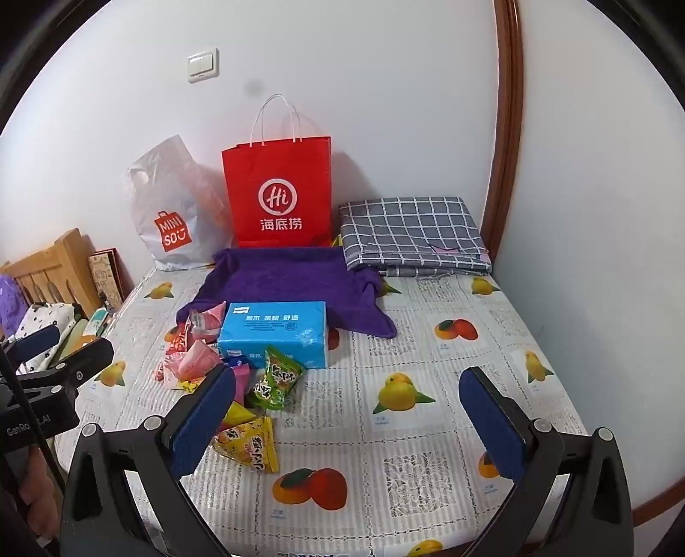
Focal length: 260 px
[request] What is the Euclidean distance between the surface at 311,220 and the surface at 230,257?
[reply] 0.207 meters
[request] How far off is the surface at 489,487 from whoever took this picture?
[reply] 0.215 meters
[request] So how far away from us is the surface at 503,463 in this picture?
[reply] 0.061 meters
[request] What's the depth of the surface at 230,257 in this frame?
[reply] 0.567 meters
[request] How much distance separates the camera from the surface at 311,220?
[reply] 0.565 meters
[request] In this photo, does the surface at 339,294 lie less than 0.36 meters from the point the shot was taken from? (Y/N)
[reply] N
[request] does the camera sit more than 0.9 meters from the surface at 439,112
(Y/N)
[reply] N
